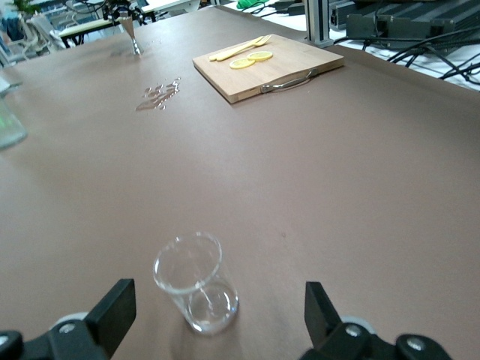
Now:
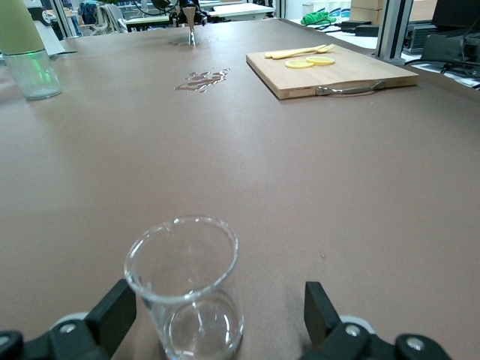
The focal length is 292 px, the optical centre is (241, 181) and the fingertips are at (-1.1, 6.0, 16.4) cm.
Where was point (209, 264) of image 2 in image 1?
[205, 261]
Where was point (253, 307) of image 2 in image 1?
[241, 282]
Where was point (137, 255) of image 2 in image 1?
[159, 268]
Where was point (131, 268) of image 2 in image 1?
[158, 277]
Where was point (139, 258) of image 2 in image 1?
[160, 270]
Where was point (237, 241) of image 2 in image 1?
[220, 245]
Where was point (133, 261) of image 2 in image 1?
[157, 273]
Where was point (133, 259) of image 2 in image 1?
[157, 272]
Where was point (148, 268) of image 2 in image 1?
[163, 274]
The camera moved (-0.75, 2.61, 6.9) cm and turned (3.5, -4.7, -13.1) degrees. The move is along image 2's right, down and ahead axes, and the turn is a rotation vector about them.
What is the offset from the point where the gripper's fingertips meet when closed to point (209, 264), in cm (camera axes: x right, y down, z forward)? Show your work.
Match in image 1: (205, 261)
Lens distortion: small
With the camera's turn undone = (205, 261) rotated by (-3.5, 4.7, 13.1) degrees = (209, 272)
Parallax in y = 272 - 264 = 8 px, too small to triangulate
Estimated depth: about 18.8 cm
Right of the camera = (x - centre x) * depth / focal length = (209 - 241) * 18.8 / 292 = -2.1 cm
Down from the camera = (y - centre y) * depth / focal length = (264 - 181) * 18.8 / 292 = 5.3 cm
From the fingertips = (right, down, depth) - fingertips = (-2.1, 5.3, 18.8) - (-1.1, 6.0, 16.4) = (-1.0, -0.7, 2.4) cm
Between the fingers? no
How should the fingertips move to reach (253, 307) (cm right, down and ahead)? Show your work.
Match in image 1: (241, 282)
Lens distortion: small
With the camera's turn undone = (241, 282) rotated by (-3.5, 4.7, 13.1) degrees = (240, 302)
Parallax in x = 240 - 253 = -13 px
Pixels from centre = 240 - 241 = -1 px
Depth = (focal length * move right - pixels from centre * move ahead) / parallax = (292 * (-0.75) - (-1) * 6.9) / (-13) = (-219 - (-6.9)) / (-13) = -212.1 / (-13) = 16.3 cm
Right of the camera = (x - centre x) * depth / focal length = (253 - 241) * 16.3 / 292 = 0.7 cm
Down from the camera = (y - centre y) * depth / focal length = (307 - 181) * 16.3 / 292 = 7.0 cm
From the fingertips = (right, down, depth) - fingertips = (0.7, 7.0, 16.3) - (-1.1, 6.0, 16.4) = (1.8, 1.0, -0.1) cm
Between the fingers? maybe
